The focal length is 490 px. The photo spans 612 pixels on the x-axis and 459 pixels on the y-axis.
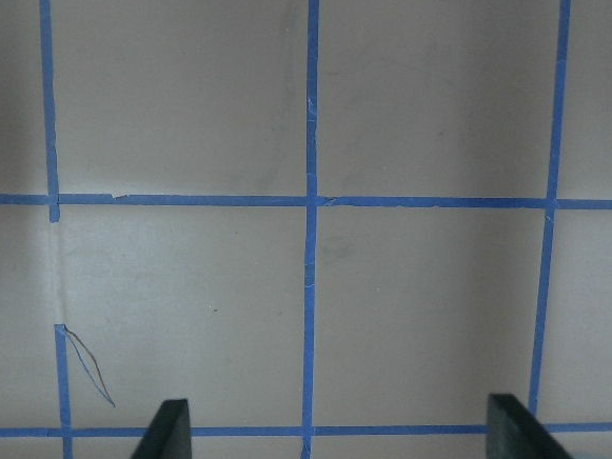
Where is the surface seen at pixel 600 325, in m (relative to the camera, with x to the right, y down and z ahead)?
(0.308, 0.101, 0.514)

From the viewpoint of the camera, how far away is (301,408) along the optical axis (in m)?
0.509

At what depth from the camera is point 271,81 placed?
458 mm

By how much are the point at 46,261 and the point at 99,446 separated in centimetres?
20.1

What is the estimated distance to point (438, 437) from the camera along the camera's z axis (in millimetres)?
522

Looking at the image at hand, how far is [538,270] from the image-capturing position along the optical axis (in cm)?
50.1

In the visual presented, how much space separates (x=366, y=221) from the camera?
483 mm

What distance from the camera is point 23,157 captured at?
45.6 centimetres

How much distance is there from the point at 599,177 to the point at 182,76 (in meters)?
0.418

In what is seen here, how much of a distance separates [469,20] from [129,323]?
439mm

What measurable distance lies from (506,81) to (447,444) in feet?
1.239

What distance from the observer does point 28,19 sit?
1.437 feet

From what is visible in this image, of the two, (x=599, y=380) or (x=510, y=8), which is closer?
(x=510, y=8)

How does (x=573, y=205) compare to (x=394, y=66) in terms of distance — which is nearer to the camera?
(x=394, y=66)

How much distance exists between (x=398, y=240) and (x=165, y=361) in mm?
264

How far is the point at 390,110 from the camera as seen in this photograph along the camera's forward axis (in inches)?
18.44

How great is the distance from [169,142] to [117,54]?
9.1cm

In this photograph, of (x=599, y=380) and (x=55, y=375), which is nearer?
(x=55, y=375)

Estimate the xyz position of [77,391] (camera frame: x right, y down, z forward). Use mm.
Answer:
(-232, 164, 493)

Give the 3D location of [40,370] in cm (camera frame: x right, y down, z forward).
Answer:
(-26.7, 14.2, 48.8)

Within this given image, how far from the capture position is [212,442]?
1.671 ft
